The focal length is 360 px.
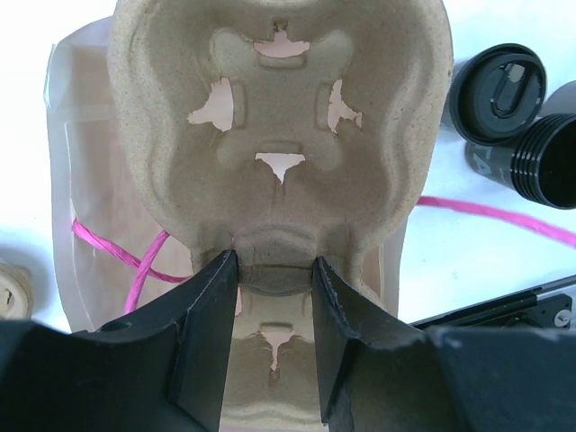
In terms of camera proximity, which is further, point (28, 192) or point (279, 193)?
point (28, 192)

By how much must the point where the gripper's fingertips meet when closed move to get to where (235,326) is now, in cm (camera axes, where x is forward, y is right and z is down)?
(2.1, -2.0, 3.4)

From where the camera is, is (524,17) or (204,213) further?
(524,17)

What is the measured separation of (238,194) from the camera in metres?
0.147

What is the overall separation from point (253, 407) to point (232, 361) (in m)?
0.025

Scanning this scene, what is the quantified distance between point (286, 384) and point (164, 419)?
0.118 metres

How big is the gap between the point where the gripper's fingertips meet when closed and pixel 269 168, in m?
0.040

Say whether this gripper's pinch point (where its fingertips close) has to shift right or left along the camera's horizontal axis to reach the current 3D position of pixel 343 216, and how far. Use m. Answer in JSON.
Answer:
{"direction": "right", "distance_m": 0.028}

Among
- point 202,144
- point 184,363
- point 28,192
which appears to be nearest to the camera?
point 184,363

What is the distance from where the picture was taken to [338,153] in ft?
0.475

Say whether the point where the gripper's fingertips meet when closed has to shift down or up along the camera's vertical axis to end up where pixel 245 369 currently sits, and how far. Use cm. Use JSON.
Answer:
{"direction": "down", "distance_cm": 5.6}

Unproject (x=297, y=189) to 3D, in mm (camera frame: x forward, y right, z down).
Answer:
(149, 5, -13)

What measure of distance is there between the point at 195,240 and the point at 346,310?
7.6cm

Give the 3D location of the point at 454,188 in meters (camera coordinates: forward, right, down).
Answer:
(0.448, 0.214, -0.040)

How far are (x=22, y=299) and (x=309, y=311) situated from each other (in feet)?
1.040

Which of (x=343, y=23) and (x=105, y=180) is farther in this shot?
(x=105, y=180)

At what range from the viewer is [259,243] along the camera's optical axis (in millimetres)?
141

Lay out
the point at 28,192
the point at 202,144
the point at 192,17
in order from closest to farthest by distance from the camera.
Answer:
the point at 192,17 < the point at 202,144 < the point at 28,192

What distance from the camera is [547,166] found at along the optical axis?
0.345 meters

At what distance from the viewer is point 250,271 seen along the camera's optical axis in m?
0.147

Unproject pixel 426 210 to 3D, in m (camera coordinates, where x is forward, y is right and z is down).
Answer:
(0.451, 0.179, -0.013)

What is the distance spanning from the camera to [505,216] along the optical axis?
0.474m

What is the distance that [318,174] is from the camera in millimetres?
149

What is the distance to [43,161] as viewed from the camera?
0.359 metres

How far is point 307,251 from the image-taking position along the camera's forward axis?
0.142 m

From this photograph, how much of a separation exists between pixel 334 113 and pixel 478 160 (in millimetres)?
331

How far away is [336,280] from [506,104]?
0.300 meters
